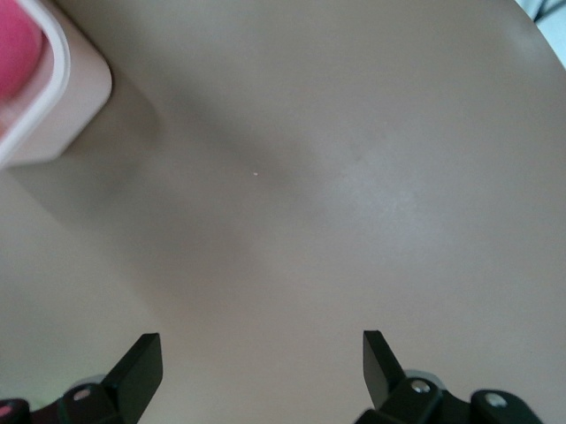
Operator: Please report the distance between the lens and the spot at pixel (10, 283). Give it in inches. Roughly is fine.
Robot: Looks like 23in.
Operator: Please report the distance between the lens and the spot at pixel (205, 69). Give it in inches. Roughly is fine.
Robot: Looks like 19in.
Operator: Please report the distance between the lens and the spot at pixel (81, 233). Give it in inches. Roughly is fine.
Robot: Looks like 22in.
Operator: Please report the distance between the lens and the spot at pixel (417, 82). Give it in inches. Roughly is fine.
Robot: Looks like 18in.
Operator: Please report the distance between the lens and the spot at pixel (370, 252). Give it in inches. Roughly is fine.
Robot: Looks like 20in.
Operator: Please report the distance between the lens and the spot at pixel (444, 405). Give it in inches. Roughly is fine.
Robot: Looks like 4in.
